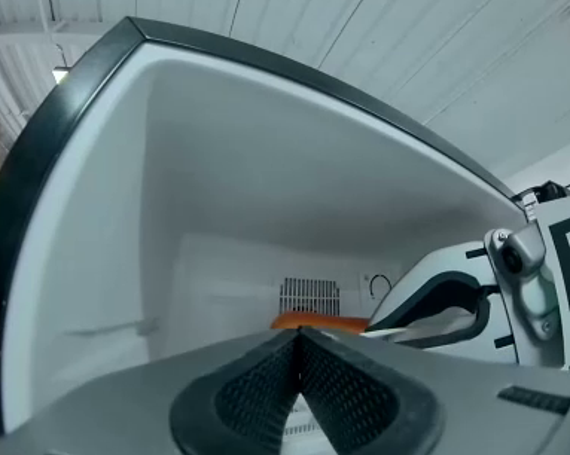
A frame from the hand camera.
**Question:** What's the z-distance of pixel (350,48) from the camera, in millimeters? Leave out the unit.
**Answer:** 1389

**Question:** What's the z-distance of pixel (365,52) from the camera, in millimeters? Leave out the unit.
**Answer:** 1407

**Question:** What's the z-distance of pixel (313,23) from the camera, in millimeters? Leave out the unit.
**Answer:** 1232

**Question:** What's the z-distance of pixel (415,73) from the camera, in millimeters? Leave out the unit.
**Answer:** 1497

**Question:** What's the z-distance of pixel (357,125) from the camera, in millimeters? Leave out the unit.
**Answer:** 115

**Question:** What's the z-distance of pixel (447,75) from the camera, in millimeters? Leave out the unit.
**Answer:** 1437

